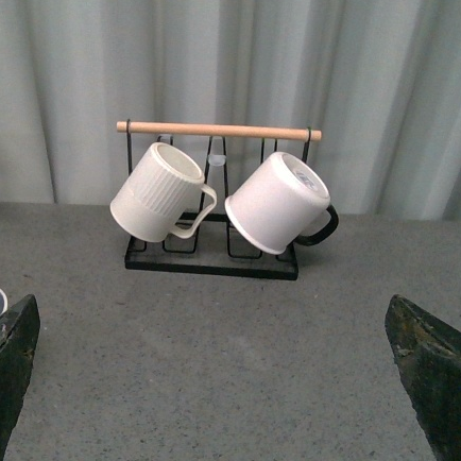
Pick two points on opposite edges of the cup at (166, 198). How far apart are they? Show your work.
Real span ≈ 11.6 cm
Edges: (138, 238), (193, 160)
Span in pixels = √((193 - 138)² + (238 - 160)²) = 95 px
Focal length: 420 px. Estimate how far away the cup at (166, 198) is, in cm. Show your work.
Distance from the camera = focal length · real span / span in pixels = 420 · 11.6 / 95 = 51.3 cm
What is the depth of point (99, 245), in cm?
60.5
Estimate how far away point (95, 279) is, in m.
0.54
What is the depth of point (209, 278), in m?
0.54
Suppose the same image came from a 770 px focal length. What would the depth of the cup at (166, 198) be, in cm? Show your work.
Distance from the camera = focal length · real span / span in pixels = 770 · 11.6 / 95 = 94.0 cm
